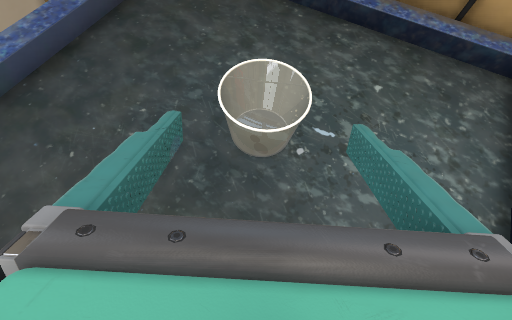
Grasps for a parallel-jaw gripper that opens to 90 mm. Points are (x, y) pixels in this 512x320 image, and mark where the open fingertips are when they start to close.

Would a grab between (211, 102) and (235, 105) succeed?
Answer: Yes

